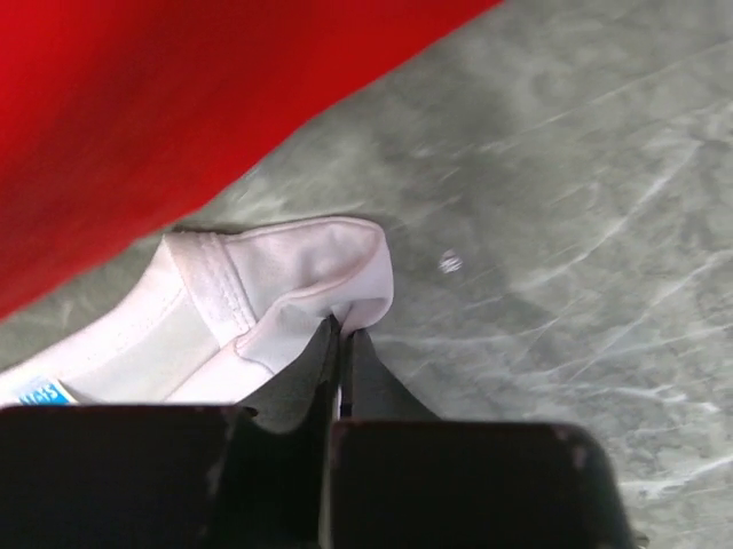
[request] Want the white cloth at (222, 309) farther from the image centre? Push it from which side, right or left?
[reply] right
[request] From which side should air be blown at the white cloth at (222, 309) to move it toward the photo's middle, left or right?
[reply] left
